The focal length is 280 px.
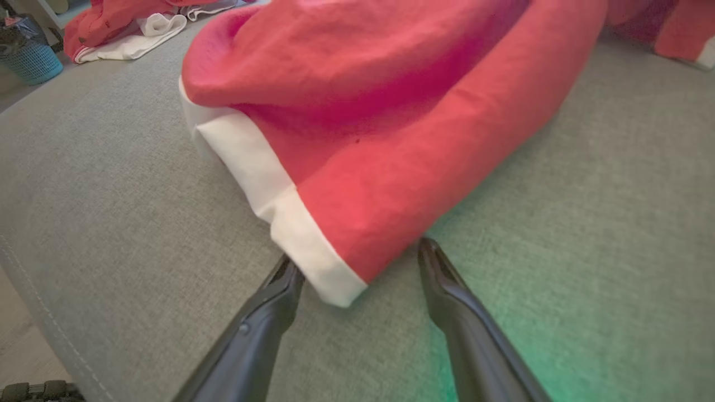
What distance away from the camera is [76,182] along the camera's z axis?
0.163m

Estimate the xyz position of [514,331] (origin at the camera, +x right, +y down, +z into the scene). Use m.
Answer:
(0.050, 0.042, 0.087)

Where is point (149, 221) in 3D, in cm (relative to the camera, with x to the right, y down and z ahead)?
(-10.4, 1.1, 13.6)

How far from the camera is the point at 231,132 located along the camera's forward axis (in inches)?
4.37

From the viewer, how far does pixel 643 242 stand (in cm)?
9.7

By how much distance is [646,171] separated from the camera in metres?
0.114

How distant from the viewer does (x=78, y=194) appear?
0.157 m

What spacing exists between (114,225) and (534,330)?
0.631 feet

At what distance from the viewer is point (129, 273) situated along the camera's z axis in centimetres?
12.4

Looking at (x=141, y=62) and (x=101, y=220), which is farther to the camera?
(x=141, y=62)

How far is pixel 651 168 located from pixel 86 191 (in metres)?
0.292

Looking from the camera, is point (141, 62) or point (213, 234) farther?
point (141, 62)

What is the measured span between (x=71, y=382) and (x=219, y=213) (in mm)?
93

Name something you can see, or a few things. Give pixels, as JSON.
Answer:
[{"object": "white hem", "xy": [268, 185]}]

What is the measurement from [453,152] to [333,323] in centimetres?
7.3

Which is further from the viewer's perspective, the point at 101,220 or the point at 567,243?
the point at 101,220

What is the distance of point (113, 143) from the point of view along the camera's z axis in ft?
0.577

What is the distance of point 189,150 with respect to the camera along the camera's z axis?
0.158 meters
